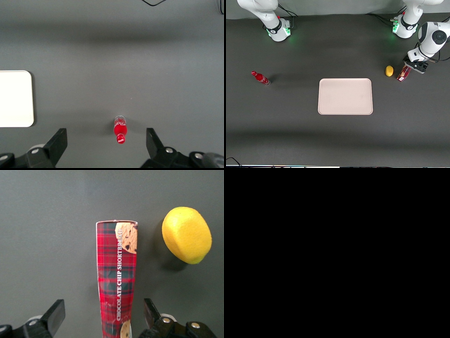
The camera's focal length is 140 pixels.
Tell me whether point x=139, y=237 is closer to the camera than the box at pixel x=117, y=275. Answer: Nope.
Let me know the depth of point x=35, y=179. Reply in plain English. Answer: Roughly 202 mm.
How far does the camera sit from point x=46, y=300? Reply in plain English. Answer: 235 mm from the camera.
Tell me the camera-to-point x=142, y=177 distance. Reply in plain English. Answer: Maybe 201 mm.
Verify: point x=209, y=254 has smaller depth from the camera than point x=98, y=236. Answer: Nope.
